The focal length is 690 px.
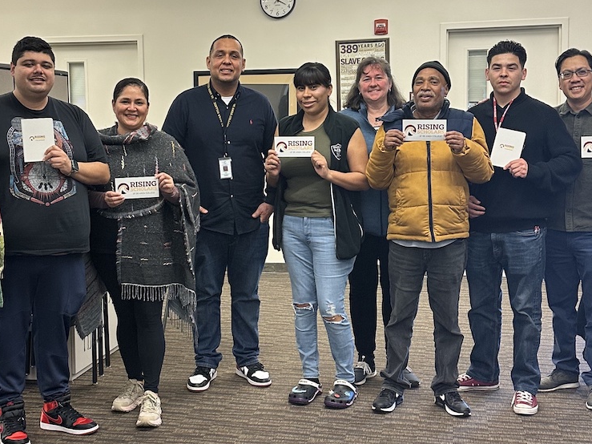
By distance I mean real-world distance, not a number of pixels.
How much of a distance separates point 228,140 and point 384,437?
1.52m

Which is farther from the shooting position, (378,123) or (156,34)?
(156,34)

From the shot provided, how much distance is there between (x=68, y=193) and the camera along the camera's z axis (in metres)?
2.59

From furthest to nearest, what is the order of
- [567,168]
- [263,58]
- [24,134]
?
1. [263,58]
2. [567,168]
3. [24,134]

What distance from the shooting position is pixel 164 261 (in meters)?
2.91

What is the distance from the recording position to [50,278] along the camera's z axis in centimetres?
262

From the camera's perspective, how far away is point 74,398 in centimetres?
323

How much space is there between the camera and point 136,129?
2936mm

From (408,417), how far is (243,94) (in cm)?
168

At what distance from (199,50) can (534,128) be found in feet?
13.9

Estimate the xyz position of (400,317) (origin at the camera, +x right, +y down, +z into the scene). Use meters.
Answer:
(0.46, 0.42, 3.05)

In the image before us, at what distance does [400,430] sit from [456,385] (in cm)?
41

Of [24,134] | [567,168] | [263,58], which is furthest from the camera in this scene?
[263,58]

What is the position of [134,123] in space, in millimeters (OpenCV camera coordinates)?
(-689, -424, 2919)

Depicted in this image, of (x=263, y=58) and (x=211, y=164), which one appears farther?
(x=263, y=58)

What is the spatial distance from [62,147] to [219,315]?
1.28 meters

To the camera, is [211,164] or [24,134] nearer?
[24,134]

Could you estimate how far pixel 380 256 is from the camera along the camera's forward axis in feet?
10.9

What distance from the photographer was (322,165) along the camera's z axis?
296 centimetres

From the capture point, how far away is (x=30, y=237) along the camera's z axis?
8.21 ft

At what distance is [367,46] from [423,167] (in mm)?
3774

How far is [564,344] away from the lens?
11.0 ft

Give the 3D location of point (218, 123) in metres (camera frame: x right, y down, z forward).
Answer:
(-0.37, -0.47, 3.27)
